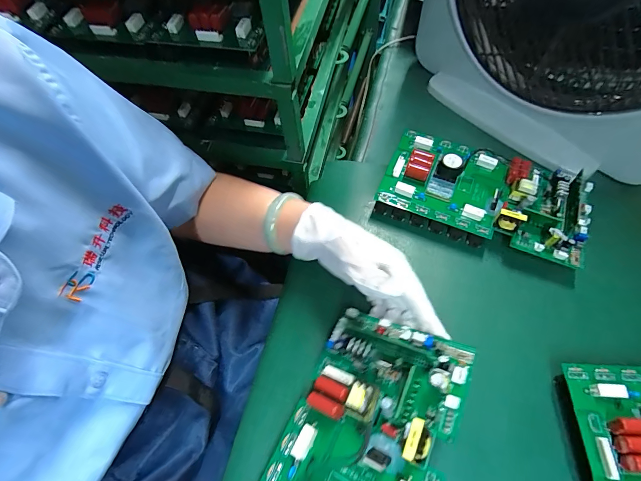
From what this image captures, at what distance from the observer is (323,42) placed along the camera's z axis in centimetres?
55.9

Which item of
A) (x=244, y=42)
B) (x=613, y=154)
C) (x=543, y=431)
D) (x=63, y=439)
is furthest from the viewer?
(x=613, y=154)

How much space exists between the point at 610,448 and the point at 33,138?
18.74 inches

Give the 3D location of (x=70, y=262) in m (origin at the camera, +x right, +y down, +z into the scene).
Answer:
(-0.181, 0.016, 0.243)

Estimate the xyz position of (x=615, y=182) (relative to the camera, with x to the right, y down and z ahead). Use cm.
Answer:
(37.3, -7.4, 42.4)

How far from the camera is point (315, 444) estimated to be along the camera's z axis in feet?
0.891

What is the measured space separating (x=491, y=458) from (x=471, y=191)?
27.3 cm

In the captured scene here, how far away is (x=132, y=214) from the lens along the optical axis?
28.3 centimetres

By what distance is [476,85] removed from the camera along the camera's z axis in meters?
0.484

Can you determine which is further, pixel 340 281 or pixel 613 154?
pixel 613 154

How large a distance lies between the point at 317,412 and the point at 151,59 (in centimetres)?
40.9

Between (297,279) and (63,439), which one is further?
(297,279)

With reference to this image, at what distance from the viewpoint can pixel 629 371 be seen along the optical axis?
0.297 m

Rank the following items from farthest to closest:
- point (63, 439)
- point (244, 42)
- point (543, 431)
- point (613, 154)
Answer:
point (613, 154), point (244, 42), point (543, 431), point (63, 439)

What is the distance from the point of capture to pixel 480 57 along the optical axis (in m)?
0.456

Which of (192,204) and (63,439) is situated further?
(192,204)

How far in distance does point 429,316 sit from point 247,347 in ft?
0.815

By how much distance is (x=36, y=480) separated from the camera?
0.255 meters

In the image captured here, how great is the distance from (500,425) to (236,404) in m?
0.297

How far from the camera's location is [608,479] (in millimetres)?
261

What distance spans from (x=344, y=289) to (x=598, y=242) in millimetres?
307

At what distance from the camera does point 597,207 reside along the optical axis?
41.1 centimetres

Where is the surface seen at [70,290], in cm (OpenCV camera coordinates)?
(-18.5, 3.7, 24.9)
